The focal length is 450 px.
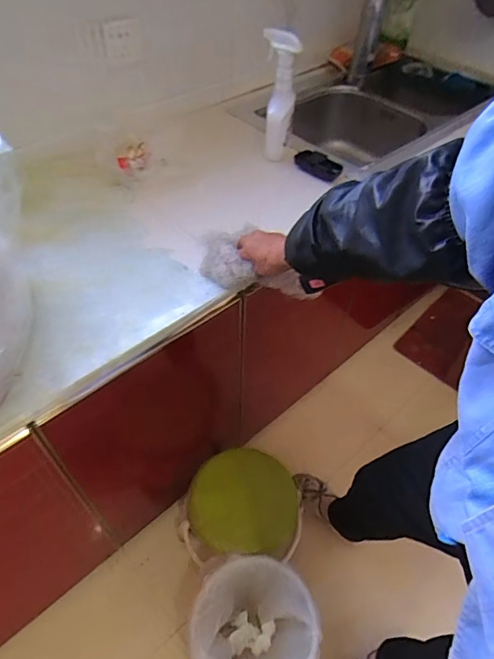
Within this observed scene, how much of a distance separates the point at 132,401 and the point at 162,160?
586 millimetres

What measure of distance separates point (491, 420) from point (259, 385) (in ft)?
3.485

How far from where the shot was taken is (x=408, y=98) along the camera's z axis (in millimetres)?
1505

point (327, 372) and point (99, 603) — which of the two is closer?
point (99, 603)

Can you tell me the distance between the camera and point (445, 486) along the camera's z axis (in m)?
0.428

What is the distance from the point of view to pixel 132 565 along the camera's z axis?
1.147 meters

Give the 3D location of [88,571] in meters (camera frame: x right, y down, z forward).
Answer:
(-0.389, 0.594, 1.097)

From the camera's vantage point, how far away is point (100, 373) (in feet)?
2.129

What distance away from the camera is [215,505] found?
41.49 inches

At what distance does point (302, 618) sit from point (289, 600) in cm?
3.9

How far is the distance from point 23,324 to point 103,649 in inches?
34.40

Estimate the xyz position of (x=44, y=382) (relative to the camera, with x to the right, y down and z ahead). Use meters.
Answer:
(-0.283, 0.074, 0.626)

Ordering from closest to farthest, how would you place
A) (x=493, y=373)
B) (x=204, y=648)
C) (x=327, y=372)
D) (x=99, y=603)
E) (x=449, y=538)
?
(x=493, y=373) < (x=449, y=538) < (x=204, y=648) < (x=99, y=603) < (x=327, y=372)

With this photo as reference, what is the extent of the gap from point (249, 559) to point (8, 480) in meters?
0.502

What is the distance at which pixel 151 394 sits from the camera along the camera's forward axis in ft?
3.796

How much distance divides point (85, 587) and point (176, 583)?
0.737ft

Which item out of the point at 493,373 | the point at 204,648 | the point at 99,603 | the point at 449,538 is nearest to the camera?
the point at 493,373

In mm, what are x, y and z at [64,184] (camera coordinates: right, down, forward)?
(-374, -296, 916)

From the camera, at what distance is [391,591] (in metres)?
1.120

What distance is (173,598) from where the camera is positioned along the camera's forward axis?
114.7cm

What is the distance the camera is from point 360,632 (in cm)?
106.5

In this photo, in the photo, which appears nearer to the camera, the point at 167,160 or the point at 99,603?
the point at 167,160

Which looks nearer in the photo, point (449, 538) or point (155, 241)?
point (449, 538)
